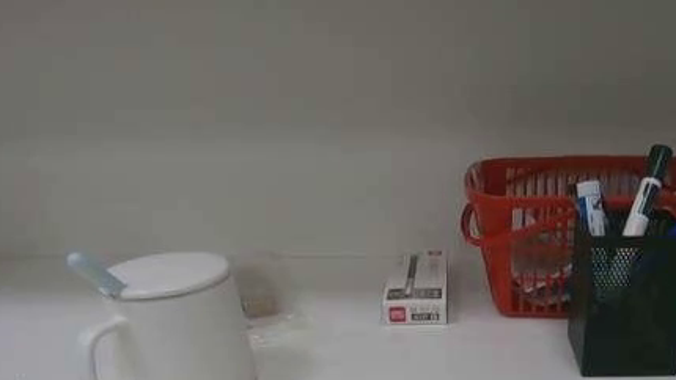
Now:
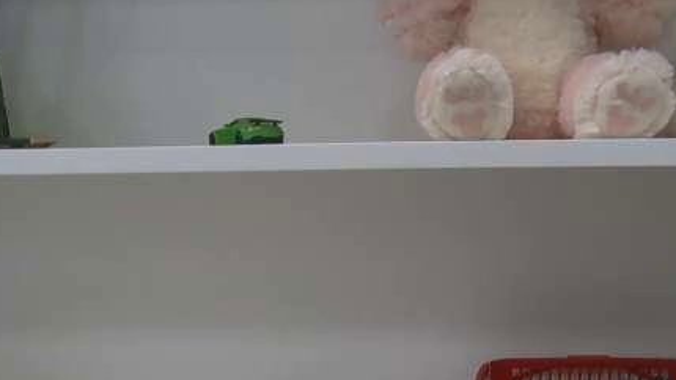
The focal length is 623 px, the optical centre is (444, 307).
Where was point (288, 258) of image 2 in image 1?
[266, 52]
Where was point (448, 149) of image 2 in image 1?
out of view
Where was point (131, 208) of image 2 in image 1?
out of view
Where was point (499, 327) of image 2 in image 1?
[492, 125]
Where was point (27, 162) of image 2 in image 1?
out of view
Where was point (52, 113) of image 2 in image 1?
out of view
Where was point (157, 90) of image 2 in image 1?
out of view
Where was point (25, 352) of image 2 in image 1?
[4, 166]
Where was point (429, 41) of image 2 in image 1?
out of view
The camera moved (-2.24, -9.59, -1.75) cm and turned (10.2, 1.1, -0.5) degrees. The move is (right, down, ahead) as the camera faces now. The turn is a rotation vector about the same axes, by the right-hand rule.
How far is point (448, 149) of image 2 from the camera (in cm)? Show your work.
Match in image 1: out of view, so can't triangulate
Estimated depth ≈ 42.6 cm
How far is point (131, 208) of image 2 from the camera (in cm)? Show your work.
Match in image 1: out of view, so can't triangulate
Estimated depth ≈ 69.6 cm
